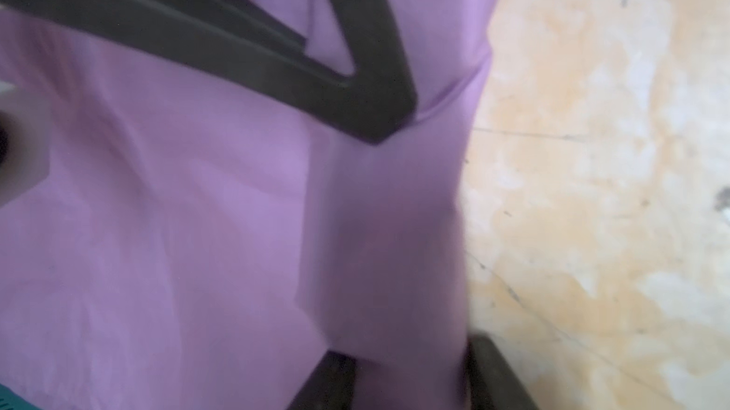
### Is the cloth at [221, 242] left or right of the robot hand?
left

### What is the remaining forward travel for the fingers to reach the cloth? I need it in inches.
1.5

### wrist view, fingers at the cloth, up or down?
up

